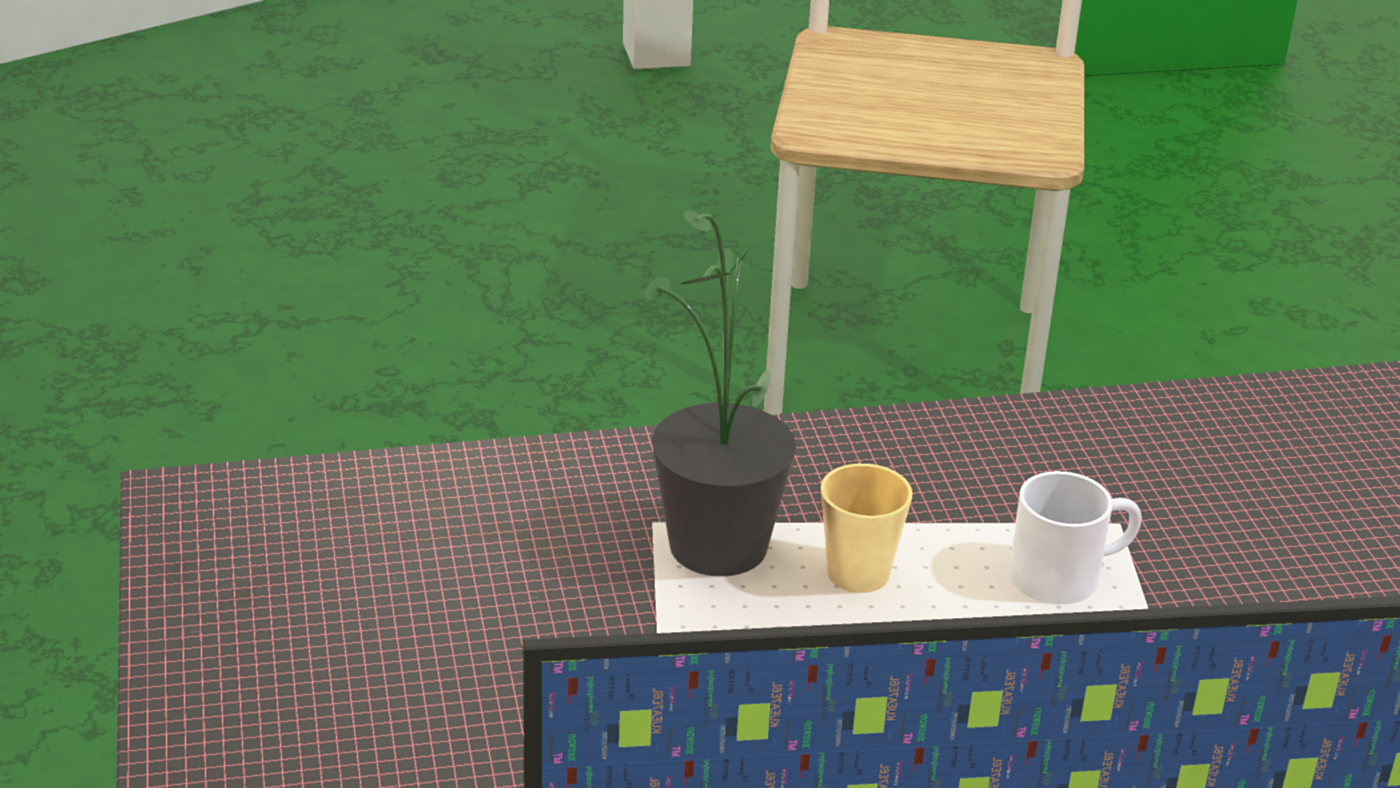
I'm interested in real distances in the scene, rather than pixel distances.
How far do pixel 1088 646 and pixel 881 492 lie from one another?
0.788 metres

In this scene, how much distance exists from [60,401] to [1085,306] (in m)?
1.638

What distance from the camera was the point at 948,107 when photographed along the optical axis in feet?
10.577

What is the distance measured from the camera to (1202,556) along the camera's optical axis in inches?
78.06

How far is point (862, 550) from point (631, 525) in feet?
0.740

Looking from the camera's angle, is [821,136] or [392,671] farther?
[821,136]

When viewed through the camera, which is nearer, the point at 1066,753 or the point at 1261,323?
the point at 1066,753

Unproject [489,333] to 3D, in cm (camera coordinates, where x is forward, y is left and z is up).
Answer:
(352.5, 33.5, 9.6)

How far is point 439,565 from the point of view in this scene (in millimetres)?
1930

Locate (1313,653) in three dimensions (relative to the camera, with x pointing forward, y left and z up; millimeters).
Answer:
(1164, -322, -136)

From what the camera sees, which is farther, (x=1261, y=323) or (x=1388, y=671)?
(x=1261, y=323)

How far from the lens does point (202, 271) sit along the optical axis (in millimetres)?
3648

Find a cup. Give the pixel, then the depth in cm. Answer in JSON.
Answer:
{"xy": [863, 524], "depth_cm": 186.4}

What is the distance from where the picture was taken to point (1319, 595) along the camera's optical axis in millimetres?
1943

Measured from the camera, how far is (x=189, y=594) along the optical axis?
188.4 cm

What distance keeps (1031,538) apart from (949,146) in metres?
1.318

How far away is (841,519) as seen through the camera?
1870 millimetres

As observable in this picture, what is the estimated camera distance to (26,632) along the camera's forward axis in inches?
113.49
